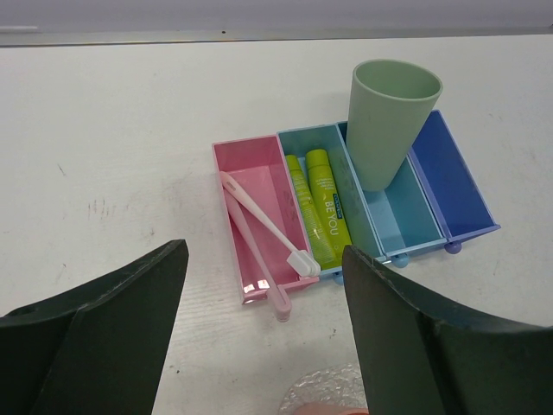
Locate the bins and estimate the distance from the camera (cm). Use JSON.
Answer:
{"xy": [449, 181], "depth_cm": 43.5}

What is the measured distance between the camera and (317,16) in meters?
0.55

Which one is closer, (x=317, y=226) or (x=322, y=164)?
(x=317, y=226)

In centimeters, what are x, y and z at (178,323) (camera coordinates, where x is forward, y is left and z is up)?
(36.1, 10.3, -12.0)

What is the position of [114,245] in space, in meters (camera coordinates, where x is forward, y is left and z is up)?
(0.378, 0.179, -0.039)

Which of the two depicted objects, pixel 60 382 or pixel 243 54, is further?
pixel 243 54

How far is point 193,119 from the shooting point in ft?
1.48

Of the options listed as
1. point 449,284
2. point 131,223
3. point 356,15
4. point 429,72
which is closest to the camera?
point 429,72

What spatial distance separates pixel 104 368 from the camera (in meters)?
0.08

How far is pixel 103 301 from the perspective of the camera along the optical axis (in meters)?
0.08

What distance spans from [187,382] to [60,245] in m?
0.20

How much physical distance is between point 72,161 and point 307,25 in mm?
411

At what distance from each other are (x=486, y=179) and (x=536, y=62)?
293 mm

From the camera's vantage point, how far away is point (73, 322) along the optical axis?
6.8 cm

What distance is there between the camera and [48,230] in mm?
373

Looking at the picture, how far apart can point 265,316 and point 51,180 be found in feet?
0.96

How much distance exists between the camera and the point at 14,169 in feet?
1.28

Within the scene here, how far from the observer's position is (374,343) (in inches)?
3.92
